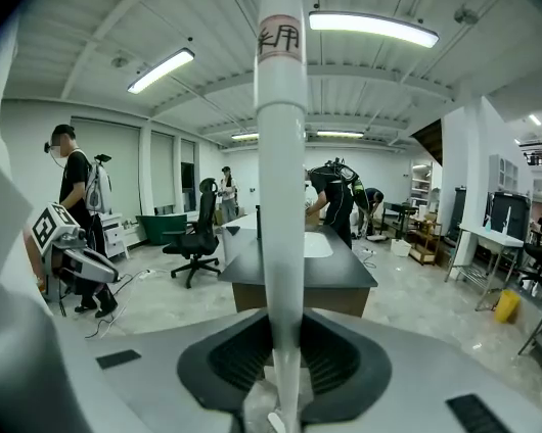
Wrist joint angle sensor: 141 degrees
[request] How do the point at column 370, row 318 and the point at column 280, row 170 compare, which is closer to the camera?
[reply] The point at column 280, row 170 is closer to the camera.
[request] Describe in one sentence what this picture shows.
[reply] A gripper with black fingers holds a white pole in front of the camera, with several people and furniture spread around a bright white room behind it.
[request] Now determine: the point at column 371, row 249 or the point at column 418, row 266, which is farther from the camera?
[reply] It's the point at column 371, row 249.
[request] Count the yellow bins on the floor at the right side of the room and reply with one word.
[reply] One
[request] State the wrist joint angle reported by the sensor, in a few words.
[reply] 141 degrees
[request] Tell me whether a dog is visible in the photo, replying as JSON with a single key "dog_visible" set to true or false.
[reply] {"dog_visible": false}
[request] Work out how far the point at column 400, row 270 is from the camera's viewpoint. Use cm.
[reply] It's roughly 163 cm from the lens.
